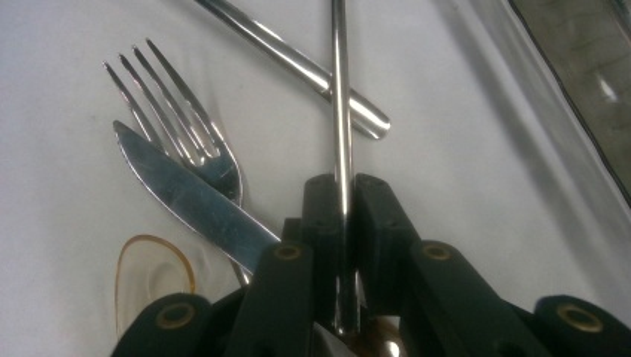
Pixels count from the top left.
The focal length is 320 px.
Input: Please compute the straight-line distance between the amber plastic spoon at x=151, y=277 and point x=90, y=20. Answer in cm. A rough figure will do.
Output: 10 cm
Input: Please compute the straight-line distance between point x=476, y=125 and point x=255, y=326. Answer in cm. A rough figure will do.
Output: 10 cm
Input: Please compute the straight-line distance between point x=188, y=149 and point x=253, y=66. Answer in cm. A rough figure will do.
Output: 4 cm
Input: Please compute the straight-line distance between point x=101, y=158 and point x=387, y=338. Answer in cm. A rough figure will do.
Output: 11 cm
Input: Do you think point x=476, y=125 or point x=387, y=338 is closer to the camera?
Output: point x=387, y=338
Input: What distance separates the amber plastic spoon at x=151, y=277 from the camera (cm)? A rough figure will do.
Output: 11 cm
